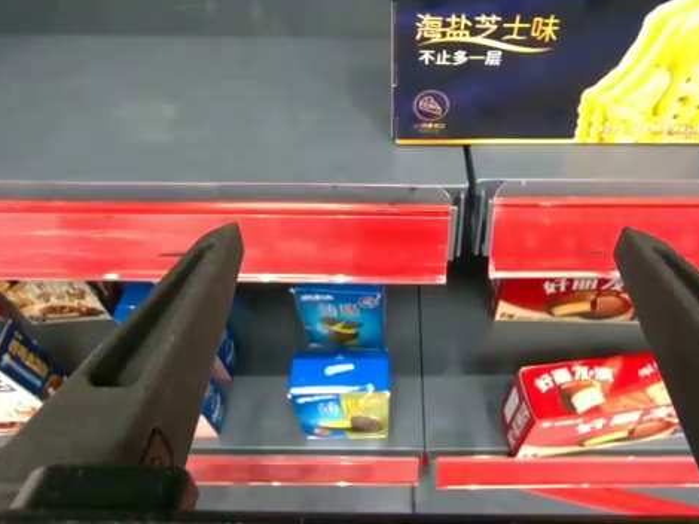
The breadth of the blue biscuit box at 338,384 is about 96 mm.
As far as I can tell, the blue biscuit box at 338,384 is 470 mm from the camera.
The cracker box at 534,64 appears at a camera distance of 216 mm.
